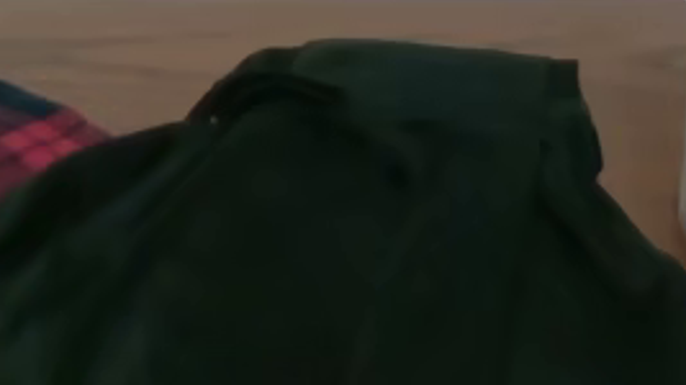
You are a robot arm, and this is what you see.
estimated 3D distance, the point at 142,252 to the point at 21,134: 12 cm.
the point at 378,368/the point at 150,65 farther from lens: The point at 150,65.
d(the point at 129,193, the point at 227,368): 10 cm.
distant one of the point at 142,252, the point at 21,134: The point at 21,134.
the point at 227,368 distance to camera: 26 cm.
the point at 129,193 camera distance: 34 cm.
measured depth of the point at 307,340: 27 cm.
